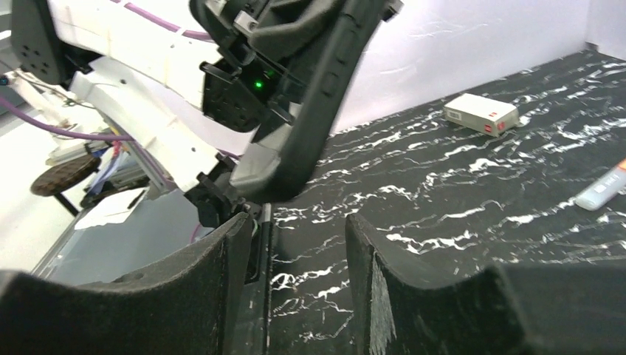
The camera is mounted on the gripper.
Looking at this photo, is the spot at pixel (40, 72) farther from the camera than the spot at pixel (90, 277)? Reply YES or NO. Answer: NO
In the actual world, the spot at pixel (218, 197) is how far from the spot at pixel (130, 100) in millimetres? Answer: 165 mm
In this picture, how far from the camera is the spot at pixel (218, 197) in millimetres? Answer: 446 mm
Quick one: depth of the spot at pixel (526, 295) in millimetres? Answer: 32 mm
